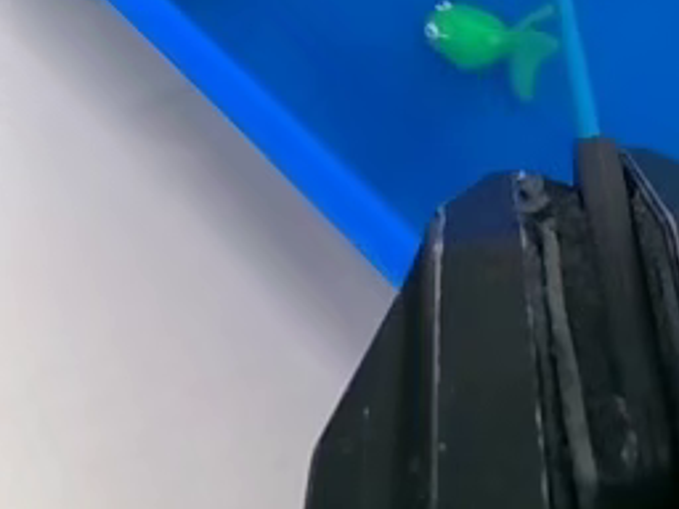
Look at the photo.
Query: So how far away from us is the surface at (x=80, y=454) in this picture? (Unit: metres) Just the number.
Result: 0.299
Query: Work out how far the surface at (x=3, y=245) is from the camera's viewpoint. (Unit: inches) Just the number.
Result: 13.0
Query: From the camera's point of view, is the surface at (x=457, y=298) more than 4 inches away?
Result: no
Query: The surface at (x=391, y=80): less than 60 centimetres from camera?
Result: yes
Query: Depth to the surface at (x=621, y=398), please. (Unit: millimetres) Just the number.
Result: 64
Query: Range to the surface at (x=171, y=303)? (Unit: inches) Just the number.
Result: 12.1
